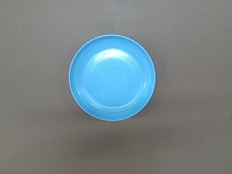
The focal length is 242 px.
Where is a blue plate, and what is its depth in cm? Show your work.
Position in the image: (111, 78)
Endpoints: (68, 78), (155, 78)
Size in pixels = 155 − 68 = 87 px
Physical size ≈ 19.9 cm
Distance from the camera = focal length × physical size / size in pixels = 242 × 19.9 / 87 = 55.4 cm
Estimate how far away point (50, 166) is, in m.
0.606
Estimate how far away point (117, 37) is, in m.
0.539
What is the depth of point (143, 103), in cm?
56.1
